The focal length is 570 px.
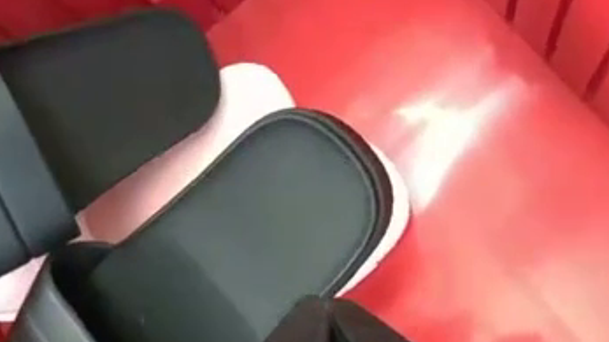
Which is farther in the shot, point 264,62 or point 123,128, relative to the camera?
point 264,62

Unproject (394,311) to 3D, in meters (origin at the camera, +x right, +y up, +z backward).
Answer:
(0.052, -0.082, -0.326)

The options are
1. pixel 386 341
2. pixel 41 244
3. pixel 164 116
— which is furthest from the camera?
pixel 164 116

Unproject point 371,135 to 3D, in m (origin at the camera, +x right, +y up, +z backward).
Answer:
(0.040, 0.021, -0.355)

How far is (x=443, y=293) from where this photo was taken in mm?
323

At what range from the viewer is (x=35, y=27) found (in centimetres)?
31.9

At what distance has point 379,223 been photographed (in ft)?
0.806

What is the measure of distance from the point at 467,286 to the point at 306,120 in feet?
0.482

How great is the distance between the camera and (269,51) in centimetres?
38.6

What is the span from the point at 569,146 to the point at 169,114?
0.225 m

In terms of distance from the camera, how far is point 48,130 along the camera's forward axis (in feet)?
0.858

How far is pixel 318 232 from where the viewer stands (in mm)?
250

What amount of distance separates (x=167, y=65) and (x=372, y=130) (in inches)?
5.04

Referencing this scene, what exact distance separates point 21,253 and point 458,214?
0.758 ft

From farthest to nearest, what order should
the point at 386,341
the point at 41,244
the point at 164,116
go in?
the point at 164,116
the point at 41,244
the point at 386,341

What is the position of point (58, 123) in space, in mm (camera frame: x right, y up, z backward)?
(-116, 22, -266)

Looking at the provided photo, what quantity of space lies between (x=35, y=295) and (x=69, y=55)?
0.115 m

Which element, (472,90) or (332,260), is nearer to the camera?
(332,260)

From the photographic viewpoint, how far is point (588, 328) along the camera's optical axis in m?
0.301

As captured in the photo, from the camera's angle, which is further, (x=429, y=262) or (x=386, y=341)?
(x=429, y=262)

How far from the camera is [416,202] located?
33.9cm

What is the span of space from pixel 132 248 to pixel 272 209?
7.3cm

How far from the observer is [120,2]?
0.340m
